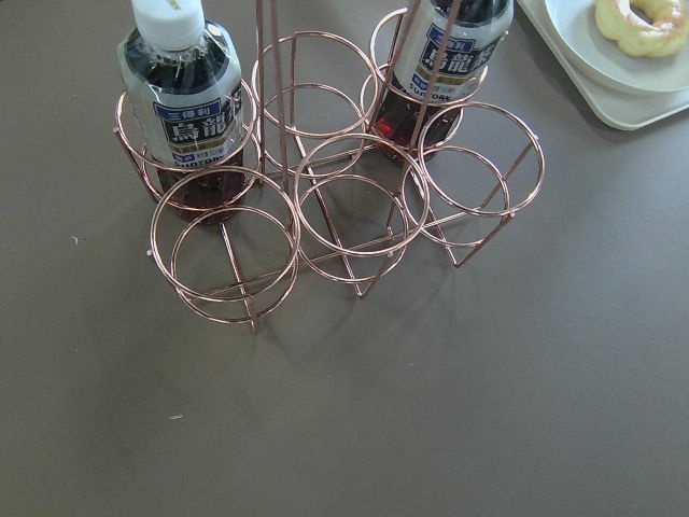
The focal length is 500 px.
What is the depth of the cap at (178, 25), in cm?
21.6
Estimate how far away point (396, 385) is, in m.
0.39
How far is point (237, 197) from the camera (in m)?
0.38
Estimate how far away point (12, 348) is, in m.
0.37
